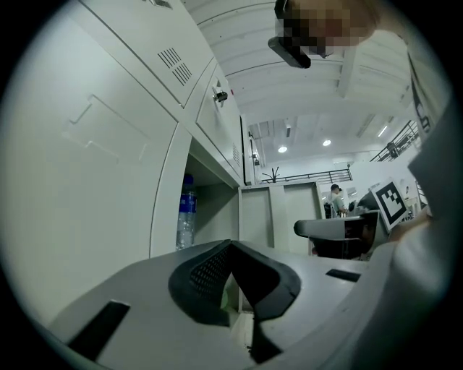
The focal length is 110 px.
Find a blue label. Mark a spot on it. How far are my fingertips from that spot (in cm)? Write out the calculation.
Where the fingertips would meet: pixel (238, 235), depth ≈ 11.0 cm
Blue label: pixel (187, 201), depth ≈ 29.2 cm
Ahead = object depth − fingertip depth = 29.2 − 11.0 = 18.2 cm
Right of the fingertips ≈ -13.2 cm
Down from the fingertips ≈ -0.9 cm
Distance = √(ahead² + right² + down²) = √(18.2² + (-13.2)² + (-0.9)²) = 22.5 cm
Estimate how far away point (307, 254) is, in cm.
24.5
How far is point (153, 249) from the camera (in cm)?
7.4
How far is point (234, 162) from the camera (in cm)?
33.5
